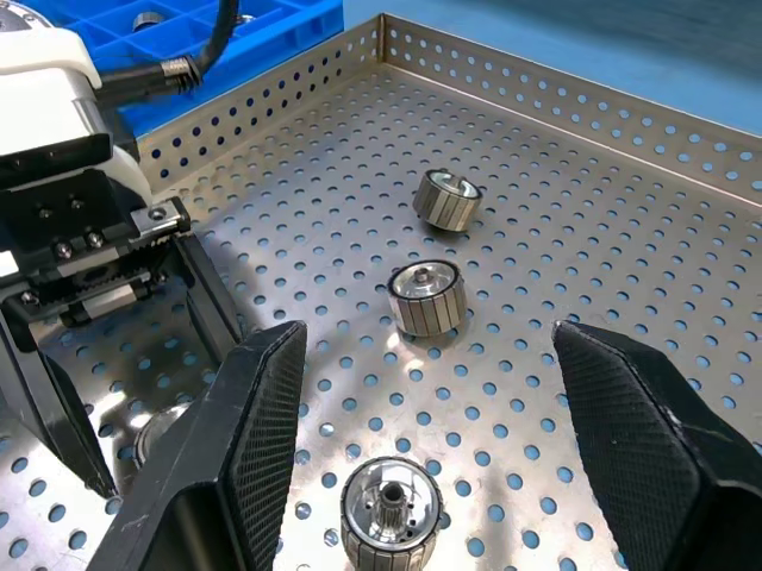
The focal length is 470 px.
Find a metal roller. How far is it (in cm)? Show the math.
Location: (426, 294)
Endpoints: (420, 262), (436, 334)
Size in the image = sqrt((436 - 420)^2 + (334 - 262)^2) = 74 px
Physical size: about 3.5 cm
Distance = focal length * physical size / size in the image = 470 * 3.5 / 74 = 22.2 cm
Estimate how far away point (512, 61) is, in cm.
34.8
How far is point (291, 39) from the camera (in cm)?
33.5
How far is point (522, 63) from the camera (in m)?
0.344
